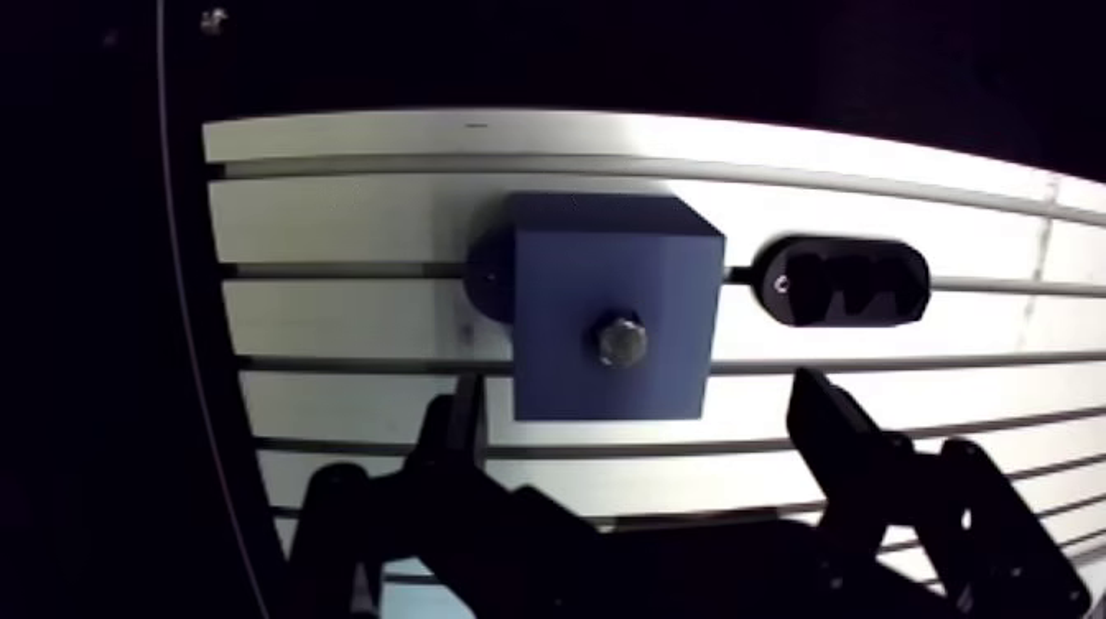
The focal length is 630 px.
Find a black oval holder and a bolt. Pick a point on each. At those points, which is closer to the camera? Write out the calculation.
Black oval holder: at (838, 283), depth ≈ 26.2 cm
Bolt: at (621, 341), depth ≈ 22.0 cm
Compare the depths: 22.0 < 26.2
Closer to the camera: bolt
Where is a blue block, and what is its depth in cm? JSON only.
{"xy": [613, 308], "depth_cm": 22.3}
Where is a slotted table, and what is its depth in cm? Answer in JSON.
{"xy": [362, 231], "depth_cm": 28.1}
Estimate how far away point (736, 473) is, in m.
0.34
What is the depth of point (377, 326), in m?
0.30
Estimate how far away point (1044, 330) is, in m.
0.31
